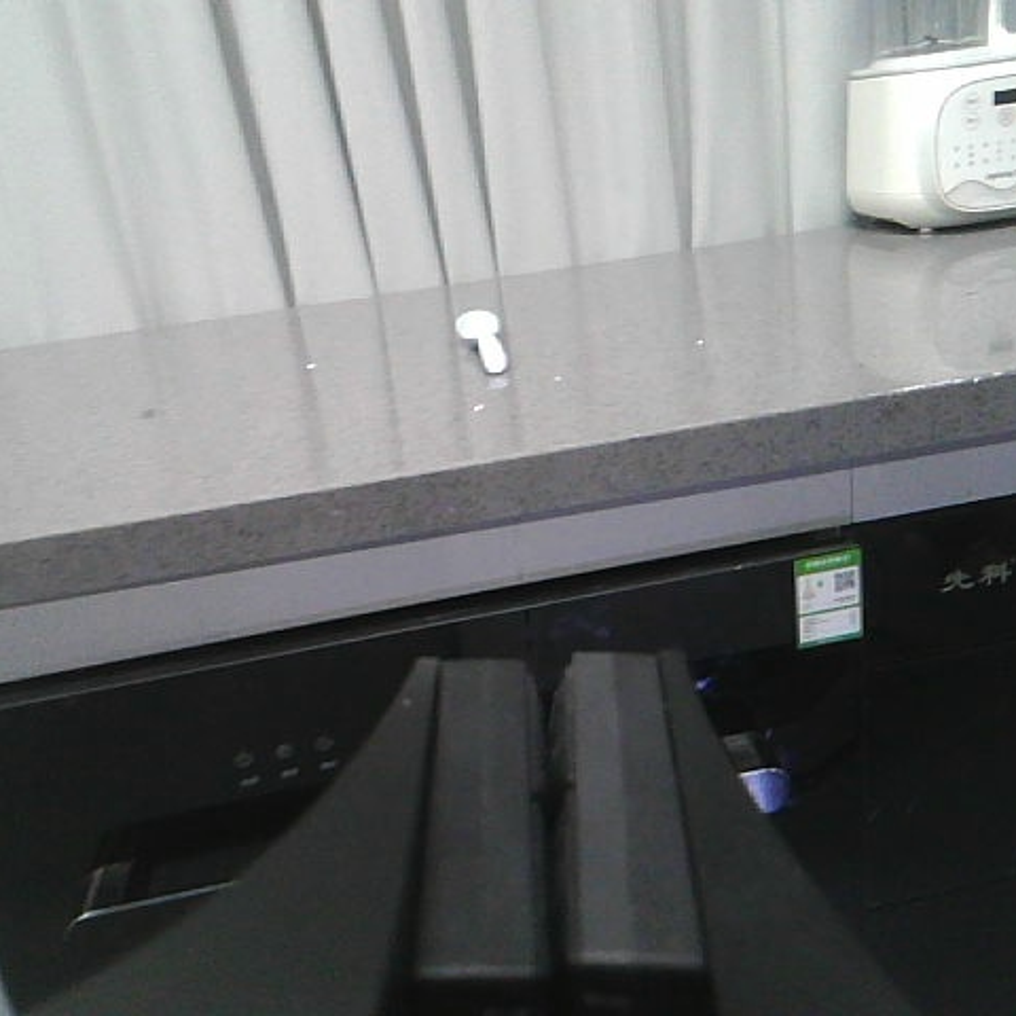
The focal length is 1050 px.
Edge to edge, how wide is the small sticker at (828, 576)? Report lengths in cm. 4.4 cm.
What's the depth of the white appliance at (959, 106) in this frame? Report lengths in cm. 106.0 cm.
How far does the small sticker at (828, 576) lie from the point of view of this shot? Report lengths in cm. 69.1 cm.
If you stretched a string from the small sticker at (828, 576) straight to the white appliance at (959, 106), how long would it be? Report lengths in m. 0.616 m.
